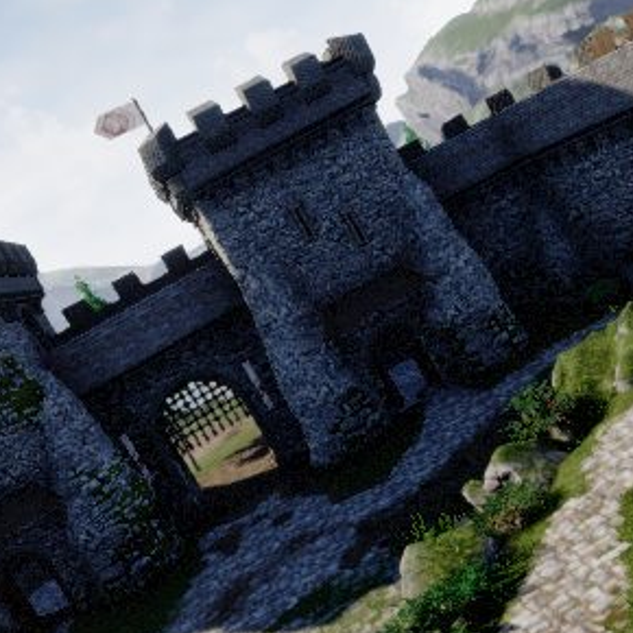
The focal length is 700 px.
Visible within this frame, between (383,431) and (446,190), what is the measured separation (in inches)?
505

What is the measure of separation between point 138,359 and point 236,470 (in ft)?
34.4

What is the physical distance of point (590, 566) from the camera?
42.6ft

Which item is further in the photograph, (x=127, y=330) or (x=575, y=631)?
(x=127, y=330)

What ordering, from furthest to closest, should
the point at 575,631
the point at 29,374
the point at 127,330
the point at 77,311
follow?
the point at 77,311 > the point at 127,330 > the point at 29,374 > the point at 575,631

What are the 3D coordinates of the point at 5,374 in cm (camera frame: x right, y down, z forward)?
(-1364, 249, 3119)

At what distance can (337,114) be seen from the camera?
3281 centimetres

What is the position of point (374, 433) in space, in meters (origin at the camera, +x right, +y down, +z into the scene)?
(2.77, 5.50, 33.32)

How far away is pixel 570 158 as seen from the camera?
112 ft

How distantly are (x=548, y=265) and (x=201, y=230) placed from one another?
18.8 m

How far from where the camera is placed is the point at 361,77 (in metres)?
32.8

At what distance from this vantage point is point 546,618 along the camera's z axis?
12.3m

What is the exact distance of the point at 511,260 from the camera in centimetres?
3716

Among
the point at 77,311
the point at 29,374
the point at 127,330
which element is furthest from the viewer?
the point at 77,311

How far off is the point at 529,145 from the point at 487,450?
668 inches

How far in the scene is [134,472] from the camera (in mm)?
32947

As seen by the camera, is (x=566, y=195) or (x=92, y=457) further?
(x=566, y=195)

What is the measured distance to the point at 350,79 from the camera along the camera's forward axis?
32.7 meters

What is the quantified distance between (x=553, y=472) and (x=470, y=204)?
2139cm

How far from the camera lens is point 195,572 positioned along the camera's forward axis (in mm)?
29980

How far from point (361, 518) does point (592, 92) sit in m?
21.6

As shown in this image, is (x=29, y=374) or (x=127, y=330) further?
(x=127, y=330)

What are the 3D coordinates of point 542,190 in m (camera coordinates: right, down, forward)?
(11.89, -6.64, 36.16)
